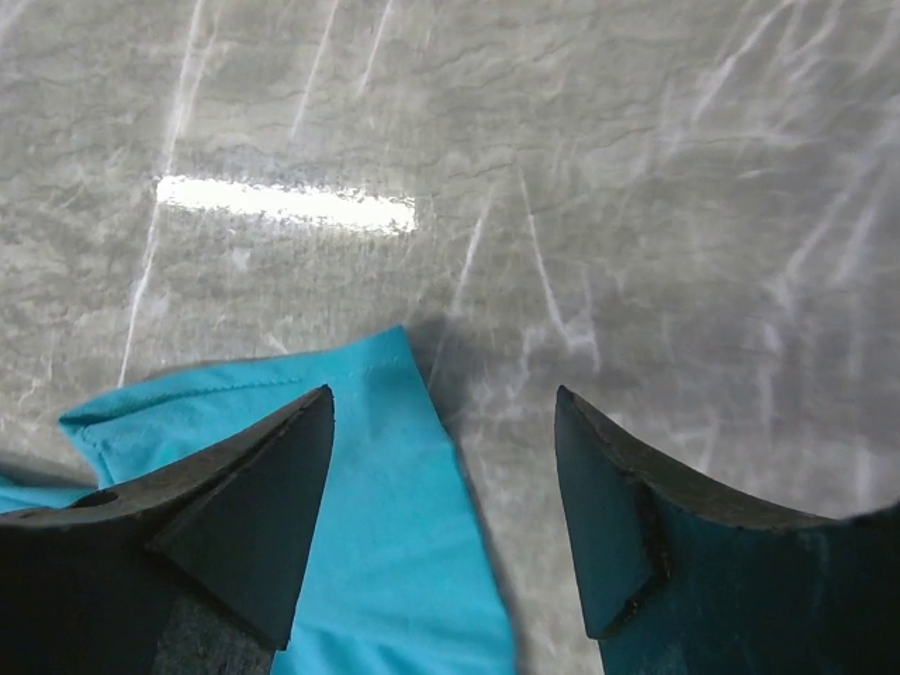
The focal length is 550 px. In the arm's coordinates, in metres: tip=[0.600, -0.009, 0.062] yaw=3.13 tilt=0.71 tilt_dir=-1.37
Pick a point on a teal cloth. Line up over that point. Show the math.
Teal cloth: pixel (398, 598)
Where the gripper would land: (468, 367)
Offset right in the image ≈ -0.028 m
Offset up in the image ≈ -0.093 m
Image right, in the arm's axes = (cos(yaw), sin(yaw)) = (cos(3.13), sin(3.13)) = (-1.000, 0.012)
Image up, in the arm's axes = (-sin(yaw), cos(yaw)) = (-0.012, -1.000)
Move = offset right × image right + offset up × image up = -0.028 × (-1.000, 0.012) + (-0.093) × (-0.012, -1.000) = (0.029, 0.093) m
Goal = tip + move = (0.600, -0.009) + (0.029, 0.093) = (0.629, 0.084) m
Length of the move = √(0.029² + 0.093²) = 0.097 m
Lined up before the move (within 0.02 m)? 0.097 ≥ 0.02, so no
